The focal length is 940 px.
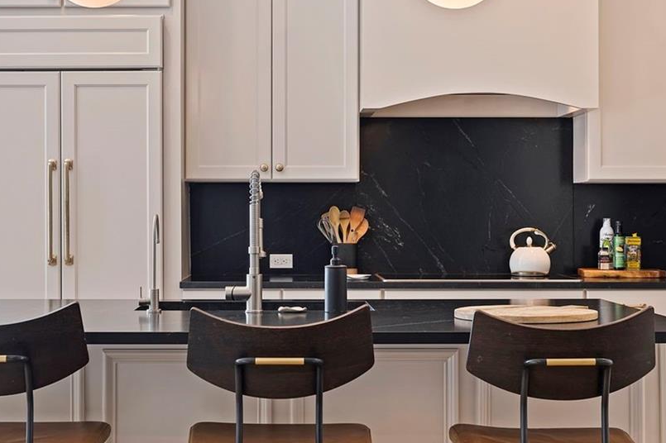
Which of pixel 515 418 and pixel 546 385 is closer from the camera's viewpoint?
pixel 546 385

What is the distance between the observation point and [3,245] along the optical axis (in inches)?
155

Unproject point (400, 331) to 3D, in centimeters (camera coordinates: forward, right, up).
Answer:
(231, 16, -27)

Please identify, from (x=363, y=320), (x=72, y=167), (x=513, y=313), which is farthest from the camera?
(x=72, y=167)

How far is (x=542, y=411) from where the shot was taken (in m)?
2.54

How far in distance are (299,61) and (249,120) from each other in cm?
35

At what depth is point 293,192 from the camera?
4.57 m

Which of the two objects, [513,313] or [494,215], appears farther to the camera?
[494,215]

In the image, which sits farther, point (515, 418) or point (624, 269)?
point (624, 269)

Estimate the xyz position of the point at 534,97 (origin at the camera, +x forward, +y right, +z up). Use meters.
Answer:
(4.25, 0.90, 0.55)

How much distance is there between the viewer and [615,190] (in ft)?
15.3

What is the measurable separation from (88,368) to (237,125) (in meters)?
1.94

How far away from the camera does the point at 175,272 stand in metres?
4.02

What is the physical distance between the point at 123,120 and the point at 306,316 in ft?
5.70

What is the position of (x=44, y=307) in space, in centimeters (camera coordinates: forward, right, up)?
(278, -86, -26)

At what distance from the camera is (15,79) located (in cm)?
392

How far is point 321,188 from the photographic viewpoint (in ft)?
15.0

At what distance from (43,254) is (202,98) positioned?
0.98 m

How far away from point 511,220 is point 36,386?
3018mm

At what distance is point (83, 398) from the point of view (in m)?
2.49

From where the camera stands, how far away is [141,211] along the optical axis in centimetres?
396

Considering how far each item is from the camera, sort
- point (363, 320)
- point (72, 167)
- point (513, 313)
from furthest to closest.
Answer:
1. point (72, 167)
2. point (513, 313)
3. point (363, 320)

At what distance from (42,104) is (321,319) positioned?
199 cm
